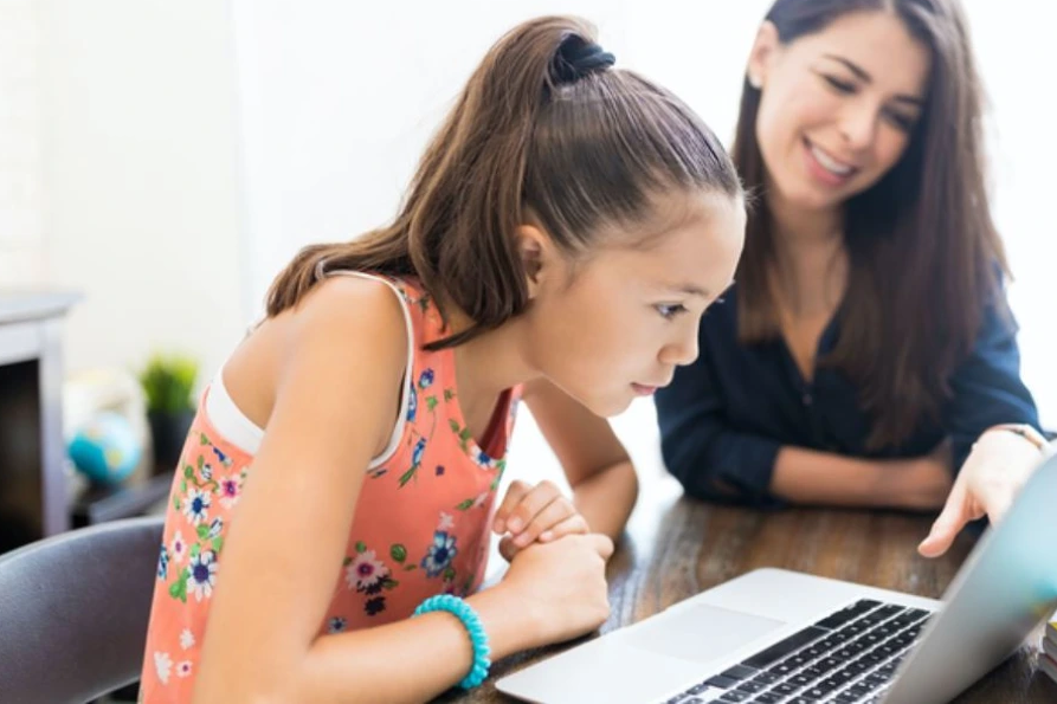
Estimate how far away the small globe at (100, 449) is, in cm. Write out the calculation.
Endpoints: (77, 471), (134, 427)
Actual span ≈ 12.5 cm
Apparent span = √((134 - 77)² + (471 - 427)²) = 72 px
Focal length ≈ 1280 px
Depth = focal length · actual span / apparent span = 1280 · 12.5 / 72 = 222.2 cm
